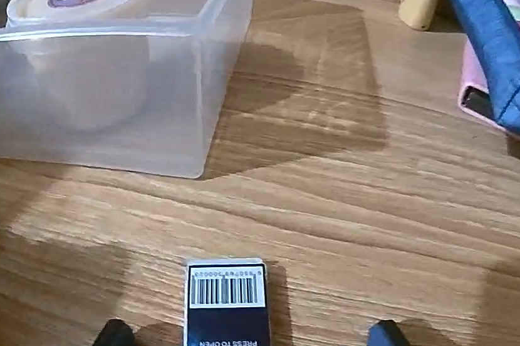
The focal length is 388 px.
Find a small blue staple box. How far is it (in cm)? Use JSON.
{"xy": [229, 333], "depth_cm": 11.5}
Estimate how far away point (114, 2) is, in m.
0.122
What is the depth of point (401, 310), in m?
0.126
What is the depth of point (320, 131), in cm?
17.5
